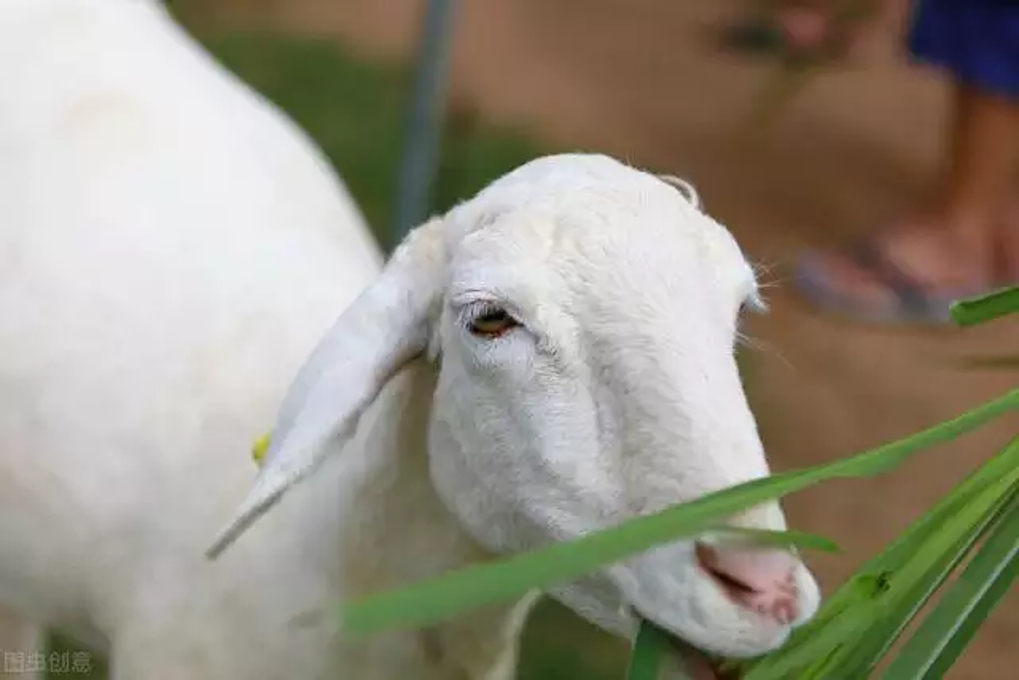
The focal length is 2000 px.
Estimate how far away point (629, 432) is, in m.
0.947
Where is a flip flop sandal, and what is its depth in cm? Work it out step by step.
Position in the image: (890, 279)
Edges: (796, 276), (983, 292)
Size in the image = √((983 - 796)² + (292 - 276)²) = 188 px
Physical size ≈ 23.3 cm
Distance = focal length × physical size / size in the image = 2000 × 23.3 / 188 = 247.9 cm
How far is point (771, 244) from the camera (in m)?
2.588
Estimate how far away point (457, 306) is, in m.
1.004
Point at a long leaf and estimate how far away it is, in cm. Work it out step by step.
Position in the image: (628, 534)
Edges: (346, 625), (1015, 405)
Size in the image = √((1015 - 346)² + (625 - 405)²) = 704 px
Physical size ≈ 26.8 cm
Distance = focal length × physical size / size in the image = 2000 × 26.8 / 704 = 76.1 cm
